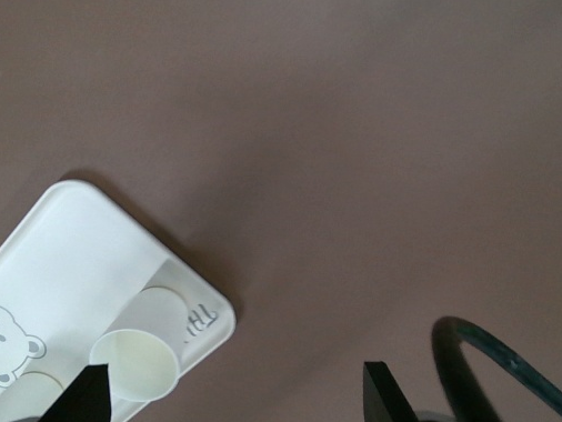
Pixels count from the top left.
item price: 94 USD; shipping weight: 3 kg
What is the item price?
The item price is 94 USD.
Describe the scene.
A white item with rounded corners and a bear drawing lies at the lower left of a plain brown surface, with white paper cups on it. Dark gripper jaws show at the bottom edge, and a dark cable curves in at the lower right.
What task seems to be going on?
Possibly handling paper cups
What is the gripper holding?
The gripper doesn't appear to be holding anything, as the space between its dark jaws is empty.
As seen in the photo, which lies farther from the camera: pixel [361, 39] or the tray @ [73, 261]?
The tray @ [73, 261].
